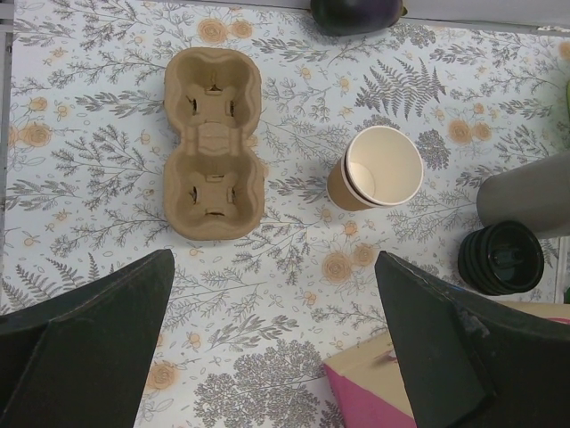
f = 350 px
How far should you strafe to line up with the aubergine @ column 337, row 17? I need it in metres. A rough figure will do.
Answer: Approximately 0.08 m right.
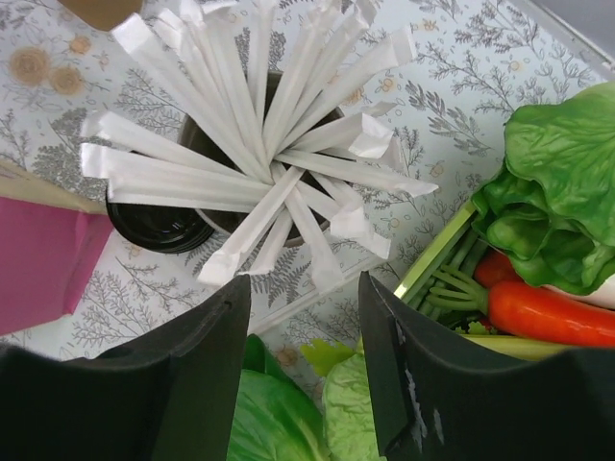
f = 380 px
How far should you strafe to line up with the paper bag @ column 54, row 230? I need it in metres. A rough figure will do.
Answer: Approximately 0.19 m left.
